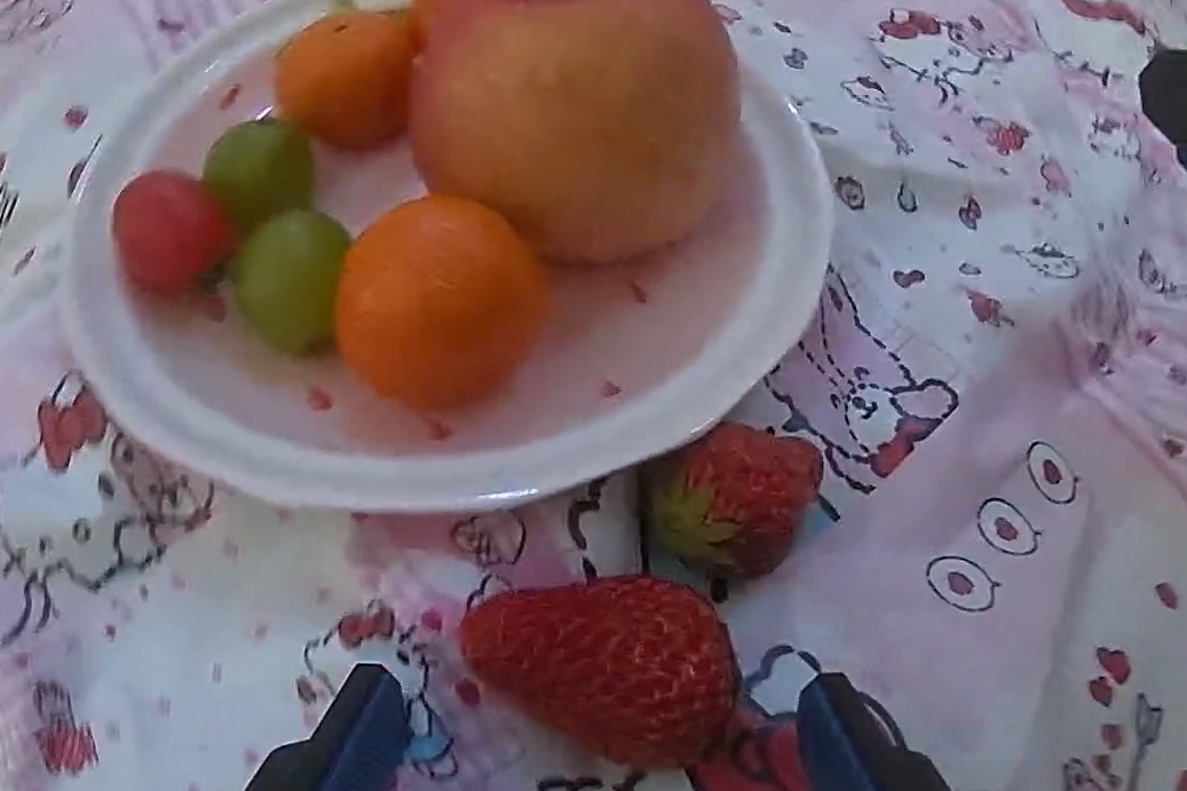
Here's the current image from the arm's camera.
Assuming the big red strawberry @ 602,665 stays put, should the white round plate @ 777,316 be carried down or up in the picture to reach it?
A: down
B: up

A

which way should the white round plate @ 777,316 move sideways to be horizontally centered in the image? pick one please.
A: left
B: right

A

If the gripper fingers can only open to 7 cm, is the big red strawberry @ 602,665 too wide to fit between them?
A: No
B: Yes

A

